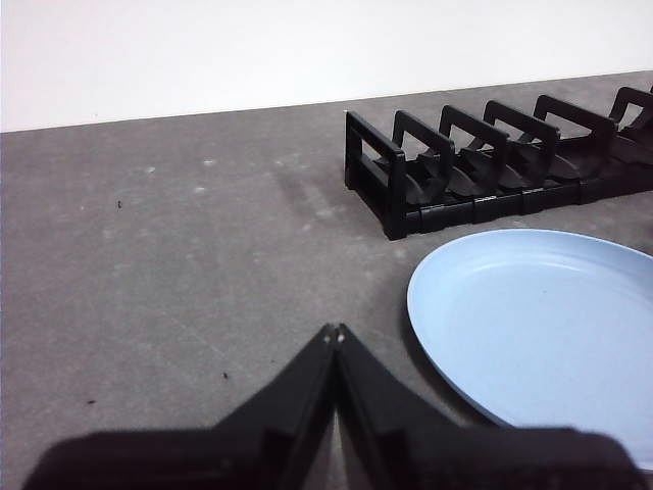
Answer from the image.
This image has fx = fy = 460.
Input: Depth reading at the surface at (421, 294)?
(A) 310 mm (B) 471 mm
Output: (A)
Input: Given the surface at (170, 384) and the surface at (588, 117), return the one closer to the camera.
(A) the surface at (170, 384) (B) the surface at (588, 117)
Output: (A)
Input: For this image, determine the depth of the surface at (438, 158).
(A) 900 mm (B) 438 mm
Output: (B)
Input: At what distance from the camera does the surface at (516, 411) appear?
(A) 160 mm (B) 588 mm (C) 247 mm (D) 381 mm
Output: (C)
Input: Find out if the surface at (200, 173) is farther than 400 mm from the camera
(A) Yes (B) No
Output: (A)
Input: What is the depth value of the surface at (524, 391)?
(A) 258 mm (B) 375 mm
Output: (A)
